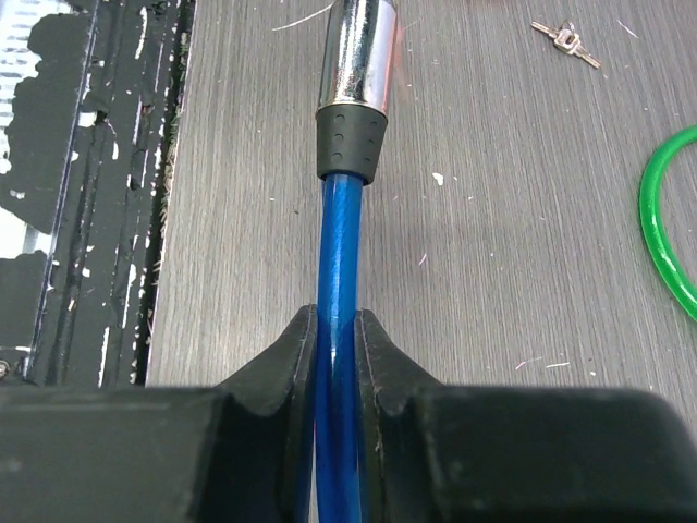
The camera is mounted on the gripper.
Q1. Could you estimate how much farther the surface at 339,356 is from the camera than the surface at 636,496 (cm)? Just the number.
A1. 9.6

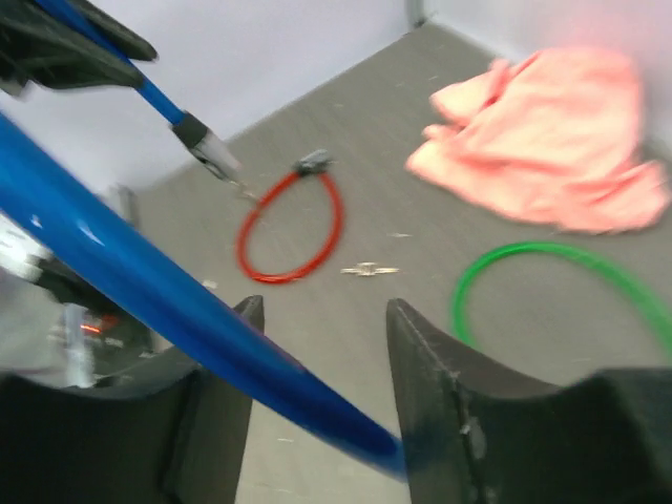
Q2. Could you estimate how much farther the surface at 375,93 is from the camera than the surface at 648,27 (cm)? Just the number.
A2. 28.4

